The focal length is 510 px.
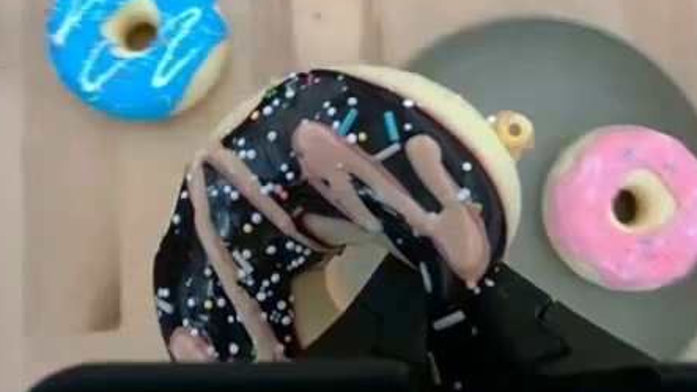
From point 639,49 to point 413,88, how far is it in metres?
0.242

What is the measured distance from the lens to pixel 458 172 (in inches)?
3.29

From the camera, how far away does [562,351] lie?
2.29 inches

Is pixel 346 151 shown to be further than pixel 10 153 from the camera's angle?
No

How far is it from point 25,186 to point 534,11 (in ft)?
0.928

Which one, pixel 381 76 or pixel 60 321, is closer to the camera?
pixel 381 76

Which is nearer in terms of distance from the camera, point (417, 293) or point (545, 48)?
point (417, 293)

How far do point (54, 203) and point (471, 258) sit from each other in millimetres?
249

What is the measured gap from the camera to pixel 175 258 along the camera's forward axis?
10.7 cm

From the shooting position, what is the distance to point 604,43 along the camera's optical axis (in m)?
0.262

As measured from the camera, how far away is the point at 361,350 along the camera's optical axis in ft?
0.202

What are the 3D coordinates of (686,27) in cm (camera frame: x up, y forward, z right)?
(9.6, 27.1, 19.3)

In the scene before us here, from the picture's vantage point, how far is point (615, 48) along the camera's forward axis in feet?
0.861

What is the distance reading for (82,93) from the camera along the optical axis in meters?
0.245

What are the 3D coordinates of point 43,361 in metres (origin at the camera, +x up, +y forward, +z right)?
(-0.080, 0.263, -0.148)

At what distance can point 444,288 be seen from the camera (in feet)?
0.273

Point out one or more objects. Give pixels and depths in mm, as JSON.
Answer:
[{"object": "dark sprinkled donut", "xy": [335, 208], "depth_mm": 92}]

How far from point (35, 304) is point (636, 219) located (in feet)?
0.974
